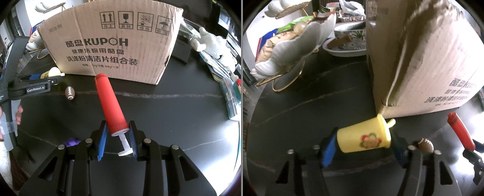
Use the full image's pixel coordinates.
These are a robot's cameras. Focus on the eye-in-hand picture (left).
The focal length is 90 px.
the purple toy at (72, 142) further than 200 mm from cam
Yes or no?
no
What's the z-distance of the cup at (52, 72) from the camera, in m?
~0.171 m
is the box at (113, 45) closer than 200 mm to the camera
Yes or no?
yes
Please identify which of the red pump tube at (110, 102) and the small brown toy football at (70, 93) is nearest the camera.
the red pump tube
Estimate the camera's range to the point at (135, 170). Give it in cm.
~10.7 cm
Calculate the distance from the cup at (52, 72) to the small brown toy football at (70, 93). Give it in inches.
~3.3 in
